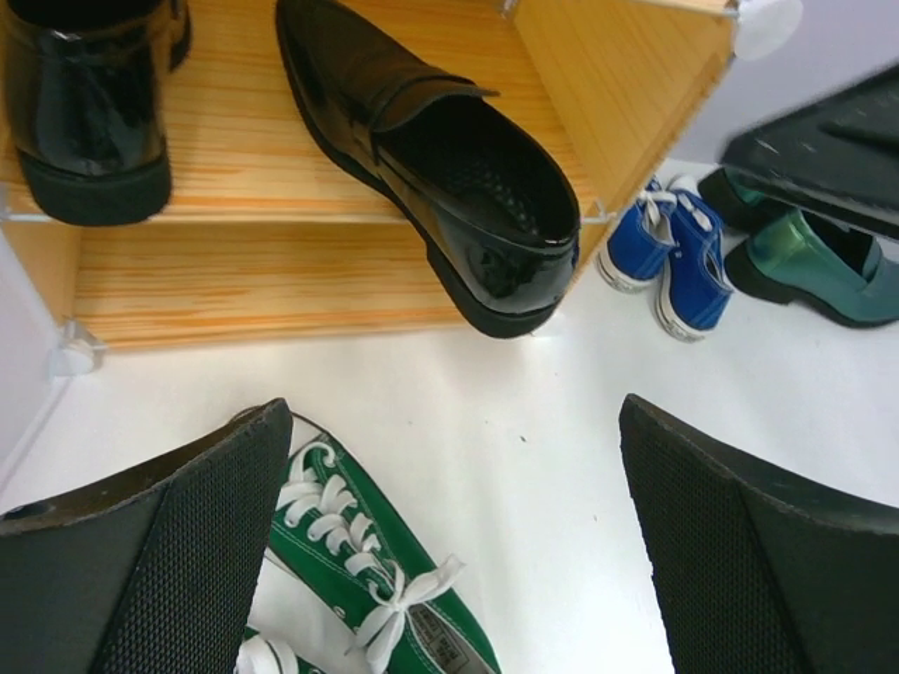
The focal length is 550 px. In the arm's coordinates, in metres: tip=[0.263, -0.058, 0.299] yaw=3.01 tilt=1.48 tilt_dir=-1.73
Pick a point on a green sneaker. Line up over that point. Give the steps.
Green sneaker: at (342, 539)
Going straight down, the gripper lands at: (357, 573)
Error right in the image ≈ -0.011 m
Error up in the image ≈ 0.020 m
Image right, in the arm's axes = (cos(yaw), sin(yaw)) = (cos(3.01), sin(3.01)) = (-0.991, 0.131)
Image up, in the arm's axes = (-sin(yaw), cos(yaw)) = (-0.131, -0.991)
Move = error right · image right + error up · image up = -0.011 · (-0.991, 0.131) + 0.020 · (-0.131, -0.991) = (0.008, -0.021) m
Goal = tip + move = (0.263, -0.058) + (0.008, -0.021) = (0.271, -0.079) m
Length of the move = √(0.008² + (-0.021)²) = 0.022 m
Lined up before the move (within 0.02 m)? 0.022 ≥ 0.02, so no
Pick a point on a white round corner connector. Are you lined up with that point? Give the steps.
White round corner connector: at (753, 45)
Going straight down, the gripper lands at: (357, 573)
Error right in the image ≈ 0.167 m
Error up in the image ≈ 0.235 m
Image right, in the arm's axes = (cos(yaw), sin(yaw)) = (cos(3.01), sin(3.01)) = (-0.991, 0.131)
Image up, in the arm's axes = (-sin(yaw), cos(yaw)) = (-0.131, -0.991)
Move = error right · image right + error up · image up = 0.167 · (-0.991, 0.131) + 0.235 · (-0.131, -0.991) = (-0.196, -0.211) m
Goal = tip + move = (0.263, -0.058) + (-0.196, -0.211) = (0.067, -0.269) m
Length of the move = √((-0.196)² + (-0.211)²) = 0.288 m
Lined up (within 0.02 m)? 0.288 ≥ 0.02, so no
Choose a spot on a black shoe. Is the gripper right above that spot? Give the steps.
Black shoe: at (403, 125)
Going straight down, the gripper lands at: (357, 573)
Error right in the image ≈ -0.012 m, after correcting for the viewing angle (in raw pixels, the point is right of the landing spot)
Error up in the image ≈ 0.215 m
Image right, in the arm's axes = (cos(yaw), sin(yaw)) = (cos(3.01), sin(3.01)) = (-0.991, 0.131)
Image up, in the arm's axes = (-sin(yaw), cos(yaw)) = (-0.131, -0.991)
Move = error right · image right + error up · image up = -0.012 · (-0.991, 0.131) + 0.215 · (-0.131, -0.991) = (-0.016, -0.215) m
Goal = tip + move = (0.263, -0.058) + (-0.016, -0.215) = (0.247, -0.273) m
Length of the move = √((-0.016)² + (-0.215)²) = 0.216 m
Lined up (within 0.02 m)? 0.216 ≥ 0.02, so no
